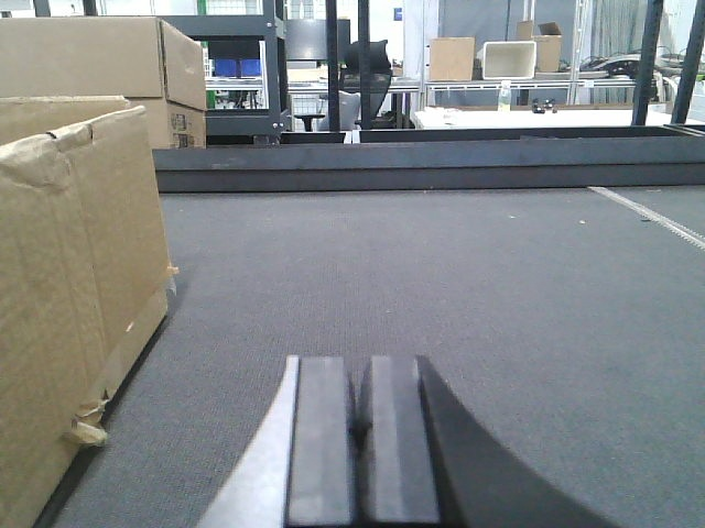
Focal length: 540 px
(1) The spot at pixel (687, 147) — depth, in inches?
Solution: 37.3 in
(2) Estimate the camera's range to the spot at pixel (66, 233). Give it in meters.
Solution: 0.312 m
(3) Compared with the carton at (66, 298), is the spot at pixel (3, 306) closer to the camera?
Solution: yes
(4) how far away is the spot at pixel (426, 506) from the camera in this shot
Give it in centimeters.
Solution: 7.3 cm
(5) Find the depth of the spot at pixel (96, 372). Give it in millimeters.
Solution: 351 mm
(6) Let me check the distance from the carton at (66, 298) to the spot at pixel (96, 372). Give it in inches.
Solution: 2.6 in
